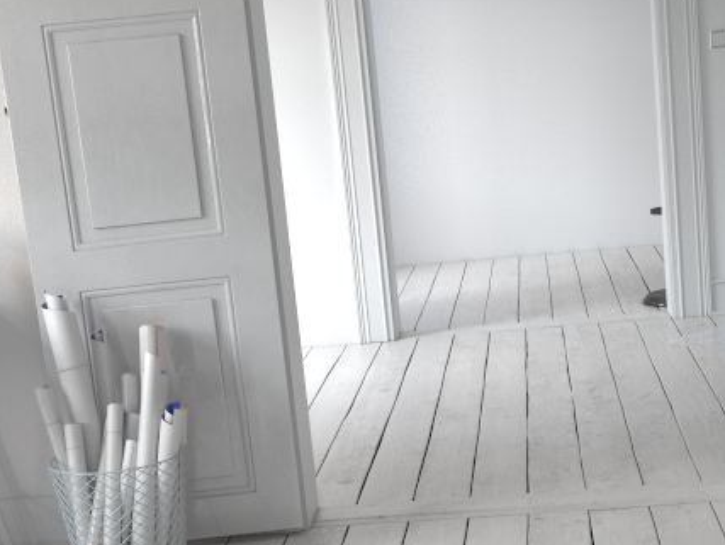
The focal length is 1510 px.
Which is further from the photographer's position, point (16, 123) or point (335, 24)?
point (335, 24)

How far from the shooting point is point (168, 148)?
4156mm

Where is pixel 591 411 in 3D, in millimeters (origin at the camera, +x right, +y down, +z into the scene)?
(835, 507, 5460)

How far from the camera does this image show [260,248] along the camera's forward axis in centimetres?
420

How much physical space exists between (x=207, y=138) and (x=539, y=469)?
4.99 feet

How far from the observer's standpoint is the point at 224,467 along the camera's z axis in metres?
4.27

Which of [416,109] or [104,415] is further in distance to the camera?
[416,109]

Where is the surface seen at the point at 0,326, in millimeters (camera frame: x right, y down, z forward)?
(-1049, 159, 4373)

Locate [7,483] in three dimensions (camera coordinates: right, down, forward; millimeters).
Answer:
(-1055, 625, 4439)

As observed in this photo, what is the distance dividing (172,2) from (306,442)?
1.32m

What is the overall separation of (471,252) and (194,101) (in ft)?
19.7

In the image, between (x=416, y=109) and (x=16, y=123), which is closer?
(x=16, y=123)

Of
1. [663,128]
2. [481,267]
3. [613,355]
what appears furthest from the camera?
[481,267]

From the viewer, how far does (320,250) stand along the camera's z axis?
7328 mm

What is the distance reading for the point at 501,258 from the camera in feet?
32.7

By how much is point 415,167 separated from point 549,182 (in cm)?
88

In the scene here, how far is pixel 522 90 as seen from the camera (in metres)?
9.87

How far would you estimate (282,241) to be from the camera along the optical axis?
436 cm

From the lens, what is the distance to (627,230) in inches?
391

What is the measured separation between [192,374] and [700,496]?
1.50 metres

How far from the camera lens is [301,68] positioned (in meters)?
7.22

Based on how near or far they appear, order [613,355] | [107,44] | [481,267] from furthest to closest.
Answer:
[481,267], [613,355], [107,44]

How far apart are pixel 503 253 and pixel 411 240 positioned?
615 millimetres
